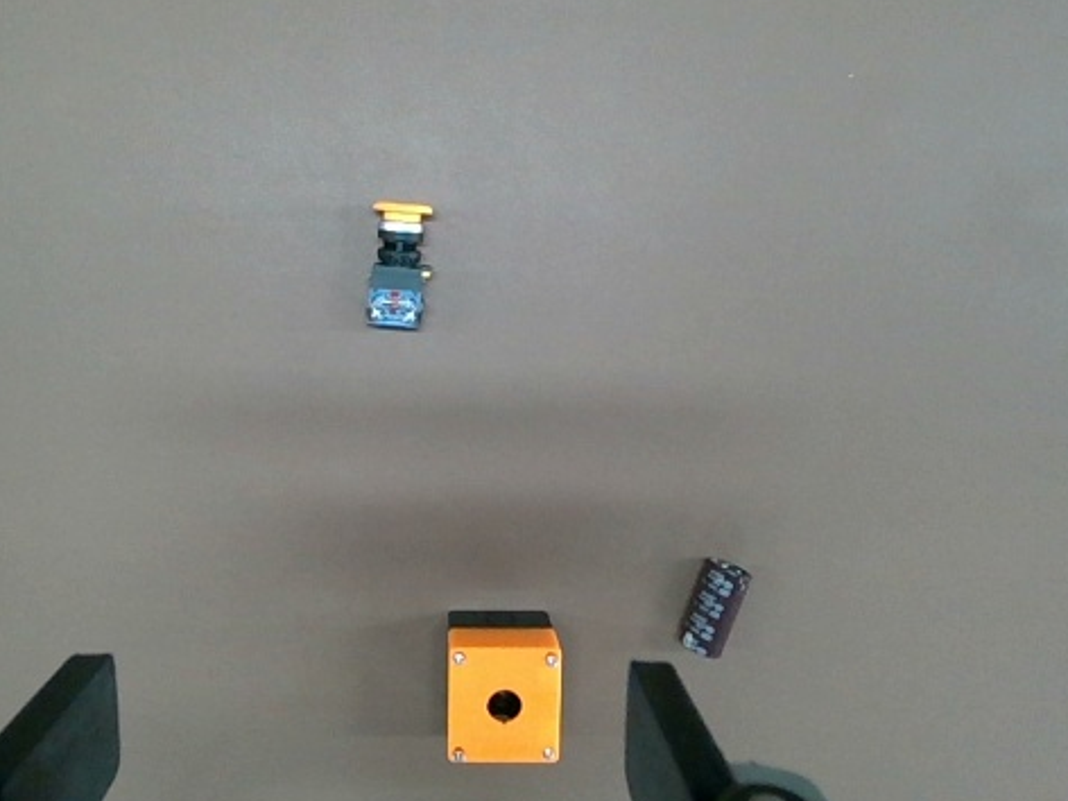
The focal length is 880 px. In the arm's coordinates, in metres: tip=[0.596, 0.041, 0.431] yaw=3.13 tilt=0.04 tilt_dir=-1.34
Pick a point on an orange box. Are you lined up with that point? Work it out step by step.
Orange box: at (503, 688)
Spot straight below the gripper: (421, 401)
Error right in the image ~ 0.050 m
Error up in the image ~ -0.179 m
Image right, in the arm's axes = (cos(yaw), sin(yaw)) = (cos(3.13), sin(3.13)) = (-1.000, 0.012)
Image up, in the arm's axes = (-sin(yaw), cos(yaw)) = (-0.012, -1.000)
Move = error right * image right + error up * image up = 0.050 * (-1.000, 0.012) + (-0.179) * (-0.012, -1.000) = (-0.048, 0.180) m
Goal = tip + move = (0.596, 0.041) + (-0.048, 0.180) = (0.548, 0.221) m
Distance to move = sqrt((-0.048)**2 + 0.180**2) = 0.186 m
Lined up (within 0.02 m)? 0.186 >= 0.02, so no
